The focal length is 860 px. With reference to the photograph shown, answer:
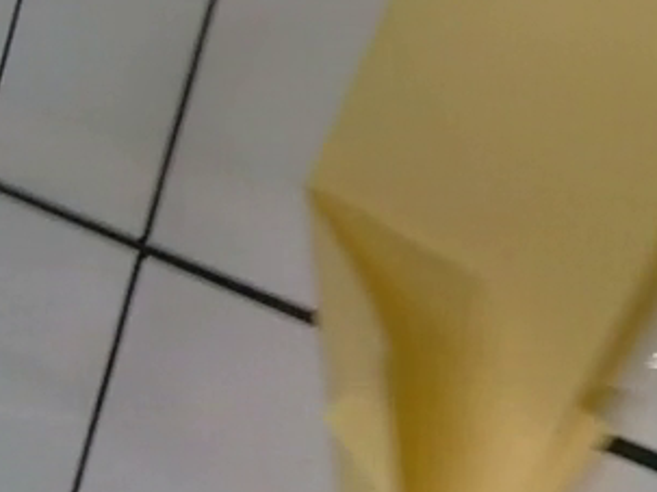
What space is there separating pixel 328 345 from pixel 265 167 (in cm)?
5.2

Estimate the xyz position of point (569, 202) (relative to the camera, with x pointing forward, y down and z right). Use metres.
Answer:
(0.161, -0.008, 0.046)

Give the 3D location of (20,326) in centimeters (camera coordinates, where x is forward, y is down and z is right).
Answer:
(28.1, 2.6, -9.8)

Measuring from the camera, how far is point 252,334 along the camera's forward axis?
217 millimetres

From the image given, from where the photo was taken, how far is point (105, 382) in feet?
0.82

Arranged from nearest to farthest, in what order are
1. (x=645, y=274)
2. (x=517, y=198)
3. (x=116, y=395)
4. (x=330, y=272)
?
(x=645, y=274), (x=517, y=198), (x=330, y=272), (x=116, y=395)

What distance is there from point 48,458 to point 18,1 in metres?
0.16

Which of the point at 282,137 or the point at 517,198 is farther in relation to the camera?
the point at 282,137

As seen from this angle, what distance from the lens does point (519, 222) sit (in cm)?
16.8

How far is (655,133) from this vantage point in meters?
0.15

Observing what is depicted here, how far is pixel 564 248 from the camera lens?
15.9 centimetres

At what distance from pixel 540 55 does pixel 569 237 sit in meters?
0.04

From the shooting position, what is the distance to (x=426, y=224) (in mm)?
184

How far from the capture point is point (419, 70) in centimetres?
19.4

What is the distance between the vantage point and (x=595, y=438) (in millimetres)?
154

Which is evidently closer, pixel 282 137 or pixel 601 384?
pixel 601 384

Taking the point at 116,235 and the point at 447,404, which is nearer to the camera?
the point at 447,404

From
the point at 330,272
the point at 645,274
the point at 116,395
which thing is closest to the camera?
the point at 645,274

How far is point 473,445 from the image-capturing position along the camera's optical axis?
163 mm

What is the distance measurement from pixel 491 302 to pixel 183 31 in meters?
0.13

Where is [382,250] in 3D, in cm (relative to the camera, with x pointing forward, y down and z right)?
(19.0, 0.1, 1.2)

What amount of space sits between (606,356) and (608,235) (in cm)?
2.3

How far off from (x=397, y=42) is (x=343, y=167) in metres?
0.03
